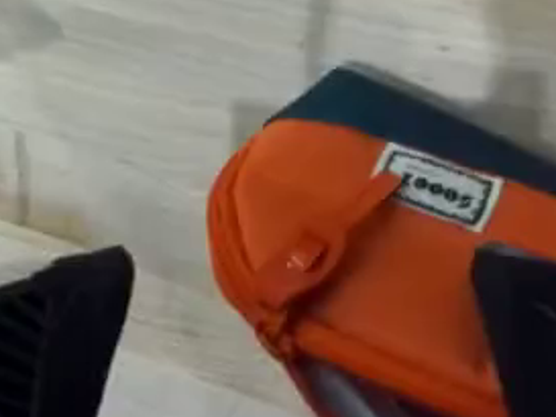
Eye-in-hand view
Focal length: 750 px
distance from camera to the spot at pixel x=394, y=3?
25.1 cm

Estimate how far from the lens the spot at pixel x=424, y=182 is.
22.0 cm

Along the viewing direction, how far away is the spot at pixel x=286, y=47?
27.0 cm

how far away is the spot at pixel x=245, y=57 from the camera in this shot
27.7 cm

Tell me the distance between the camera and the spot at pixel x=186, y=121.
29.5 cm

Which of the spot at pixel x=208, y=92 or the spot at pixel x=522, y=165 is the shorter distance from the camera?
The spot at pixel x=522, y=165

The spot at pixel x=186, y=121 to the spot at pixel x=286, y=47, how far?
5.2 cm

